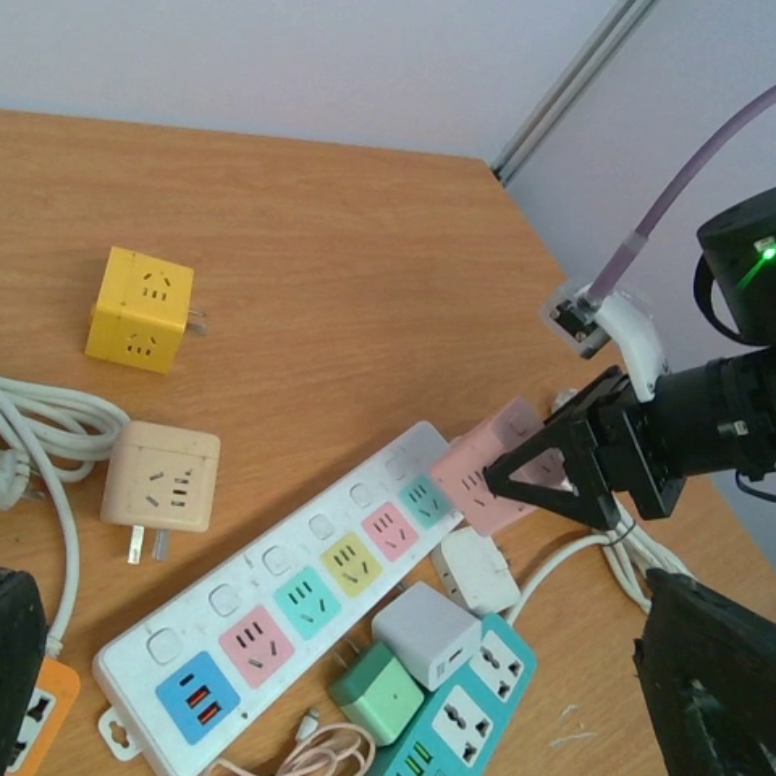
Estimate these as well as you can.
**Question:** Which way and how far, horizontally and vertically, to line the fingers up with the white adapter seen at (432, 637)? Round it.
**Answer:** 6cm right, 24cm down.

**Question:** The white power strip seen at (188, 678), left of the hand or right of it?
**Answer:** Left.

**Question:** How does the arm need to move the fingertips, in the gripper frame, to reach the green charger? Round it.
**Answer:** 2cm right, 26cm down, 18cm forward.

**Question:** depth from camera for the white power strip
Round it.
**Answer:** 33cm.

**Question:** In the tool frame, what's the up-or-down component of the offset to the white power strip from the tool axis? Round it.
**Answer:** 21cm down.

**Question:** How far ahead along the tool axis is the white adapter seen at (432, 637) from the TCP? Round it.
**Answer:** 21cm.

